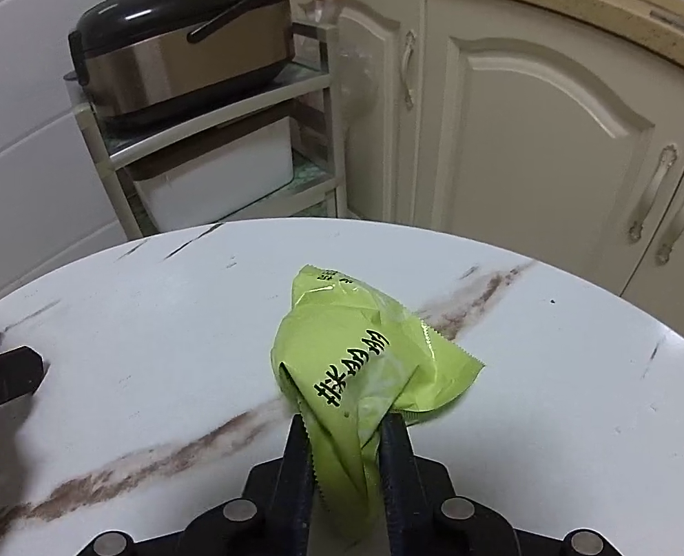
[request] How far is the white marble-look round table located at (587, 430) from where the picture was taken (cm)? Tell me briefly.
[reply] The z-distance from the camera to the white marble-look round table located at (587, 430) is 11.8cm.
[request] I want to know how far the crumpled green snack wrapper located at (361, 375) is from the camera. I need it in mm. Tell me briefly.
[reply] The camera is separated from the crumpled green snack wrapper located at (361, 375) by 113mm.
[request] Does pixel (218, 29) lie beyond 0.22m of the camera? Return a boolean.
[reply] true
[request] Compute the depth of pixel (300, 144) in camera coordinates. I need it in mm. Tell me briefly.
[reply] The camera is separated from pixel (300, 144) by 808mm.
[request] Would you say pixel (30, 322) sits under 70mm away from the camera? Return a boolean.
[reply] false
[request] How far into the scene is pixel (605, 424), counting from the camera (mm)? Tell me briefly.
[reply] The camera is separated from pixel (605, 424) by 118mm.
